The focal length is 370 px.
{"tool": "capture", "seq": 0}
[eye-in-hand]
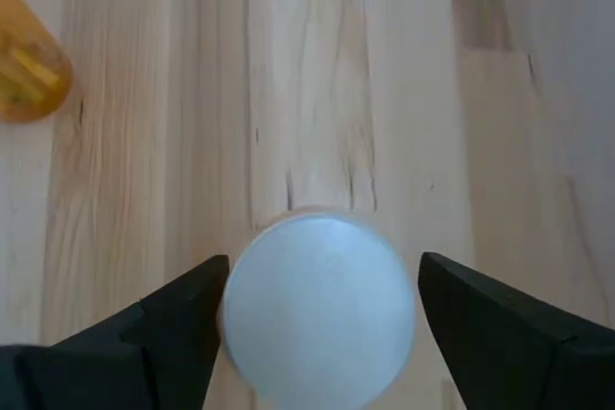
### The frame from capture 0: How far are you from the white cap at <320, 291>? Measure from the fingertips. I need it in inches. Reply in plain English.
1.0 in from the fingertips.

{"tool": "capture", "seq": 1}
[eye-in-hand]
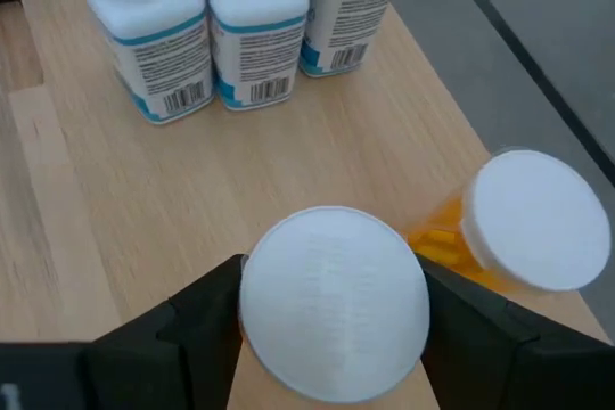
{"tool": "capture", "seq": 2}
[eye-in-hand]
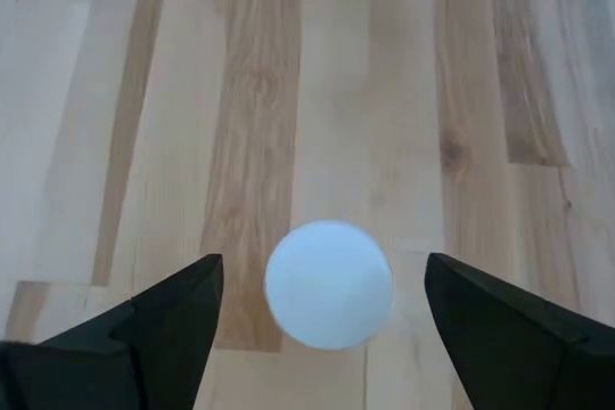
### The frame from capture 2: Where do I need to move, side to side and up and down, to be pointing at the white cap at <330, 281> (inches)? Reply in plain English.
0.1 in to the right and 0.6 in down, then it's aligned.

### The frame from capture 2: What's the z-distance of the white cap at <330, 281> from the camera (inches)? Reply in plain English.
That's 5.2 in.

